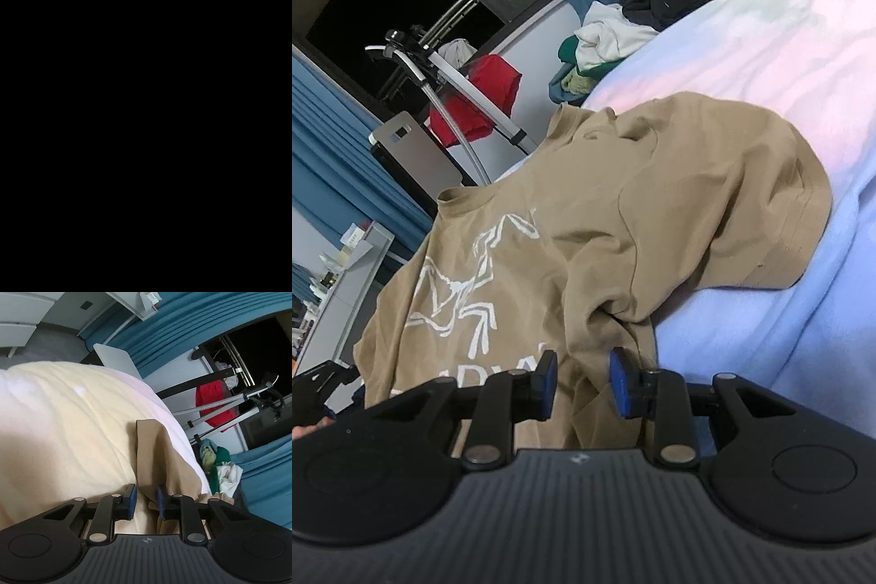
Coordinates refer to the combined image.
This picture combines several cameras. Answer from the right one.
- camera range to the pastel-blanketed bed at column 845, row 314: 11.2 cm.
- distance from camera to the tan cotton T-shirt at column 621, row 215: 20.8 cm.
- farthest of the spot at column 326, row 317 and the spot at column 542, row 307: The spot at column 326, row 317.
- the spot at column 553, row 58/the spot at column 614, row 291 farther from lens: The spot at column 553, row 58.
- estimated 3D distance, the pastel-blanketed bed at column 845, row 314 to the tan cotton T-shirt at column 621, row 215: 14.4 cm.
- greater camera distance (the spot at column 680, row 41, the spot at column 433, row 143): The spot at column 433, row 143.
- the spot at column 682, row 358 depth (from camera): 16.2 cm.
